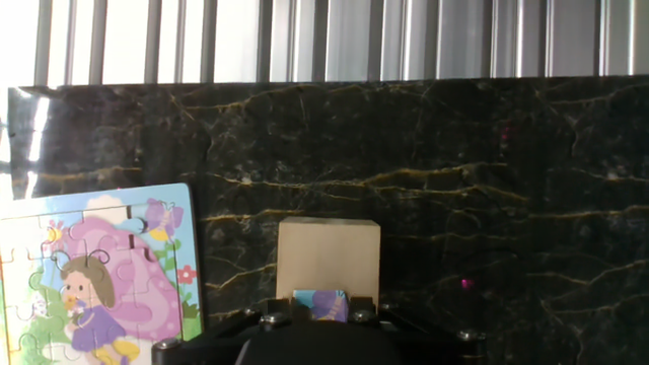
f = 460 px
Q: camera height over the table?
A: It's 32.0 cm up.
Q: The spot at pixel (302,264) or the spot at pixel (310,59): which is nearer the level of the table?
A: It's the spot at pixel (310,59).
